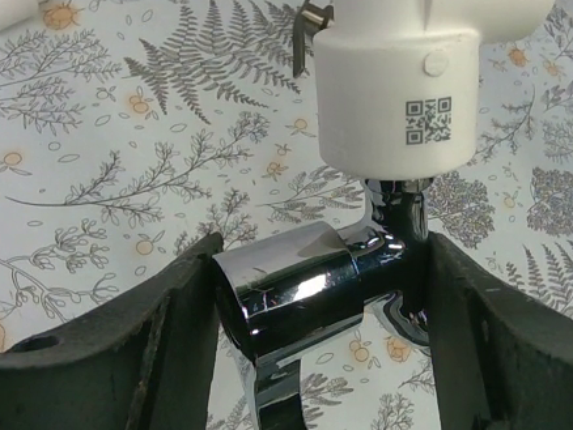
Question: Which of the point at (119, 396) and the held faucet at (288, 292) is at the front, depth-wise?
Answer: point at (119, 396)

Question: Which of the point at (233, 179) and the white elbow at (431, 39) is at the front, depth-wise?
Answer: white elbow at (431, 39)

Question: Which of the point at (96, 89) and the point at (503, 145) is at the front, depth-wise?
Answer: point at (96, 89)

